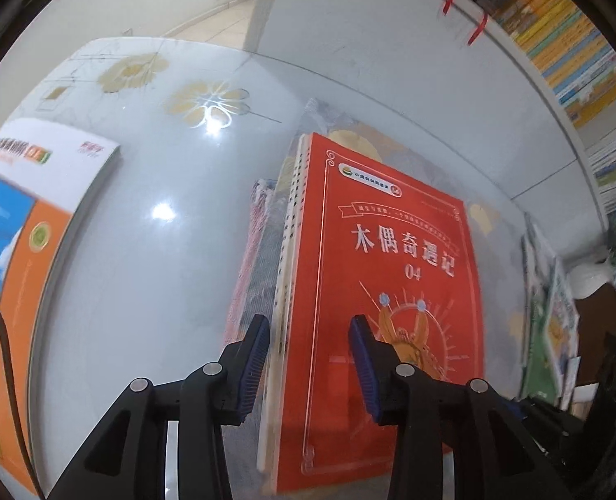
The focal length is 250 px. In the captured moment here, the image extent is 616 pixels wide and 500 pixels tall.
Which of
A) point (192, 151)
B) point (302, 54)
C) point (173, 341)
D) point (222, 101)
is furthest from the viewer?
point (302, 54)

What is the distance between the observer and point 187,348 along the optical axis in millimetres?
120

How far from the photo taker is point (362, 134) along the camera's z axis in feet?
0.808

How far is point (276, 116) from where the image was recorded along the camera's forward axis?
0.682ft

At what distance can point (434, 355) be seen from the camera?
146 millimetres

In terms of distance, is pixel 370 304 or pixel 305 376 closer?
pixel 305 376

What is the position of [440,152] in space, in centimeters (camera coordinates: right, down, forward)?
(18.2, -13.6, 29.6)

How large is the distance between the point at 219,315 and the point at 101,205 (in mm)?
117

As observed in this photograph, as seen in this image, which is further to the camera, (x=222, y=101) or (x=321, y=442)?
(x=222, y=101)

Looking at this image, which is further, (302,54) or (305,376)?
(302,54)

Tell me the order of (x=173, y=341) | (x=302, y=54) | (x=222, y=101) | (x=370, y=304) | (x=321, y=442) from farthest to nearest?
1. (x=302, y=54)
2. (x=222, y=101)
3. (x=370, y=304)
4. (x=173, y=341)
5. (x=321, y=442)

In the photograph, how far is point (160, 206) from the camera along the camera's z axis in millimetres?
144

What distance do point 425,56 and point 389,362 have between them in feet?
0.982

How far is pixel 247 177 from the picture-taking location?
6.80 inches

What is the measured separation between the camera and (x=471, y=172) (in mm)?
312

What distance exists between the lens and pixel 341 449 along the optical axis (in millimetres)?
99

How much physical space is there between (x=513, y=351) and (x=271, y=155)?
13.15 inches

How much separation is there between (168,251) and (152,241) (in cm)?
1.3

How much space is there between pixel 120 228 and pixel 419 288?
0.205m

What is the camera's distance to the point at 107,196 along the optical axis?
0.134 metres

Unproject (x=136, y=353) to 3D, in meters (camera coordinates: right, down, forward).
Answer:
(-0.097, 0.057, 0.109)

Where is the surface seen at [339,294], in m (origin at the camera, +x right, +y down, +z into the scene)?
(0.017, 0.024, 0.136)

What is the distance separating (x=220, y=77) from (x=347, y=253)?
225mm
